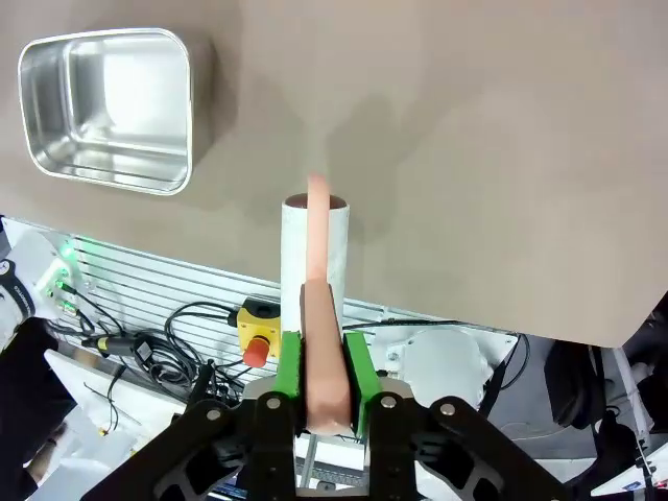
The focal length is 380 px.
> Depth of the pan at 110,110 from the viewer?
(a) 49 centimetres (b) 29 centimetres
b
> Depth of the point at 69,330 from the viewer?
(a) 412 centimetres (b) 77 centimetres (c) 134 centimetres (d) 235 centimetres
b
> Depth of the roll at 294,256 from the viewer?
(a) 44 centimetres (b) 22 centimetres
b
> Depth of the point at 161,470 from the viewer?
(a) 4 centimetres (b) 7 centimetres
b
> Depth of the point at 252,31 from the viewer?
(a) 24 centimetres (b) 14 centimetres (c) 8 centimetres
a
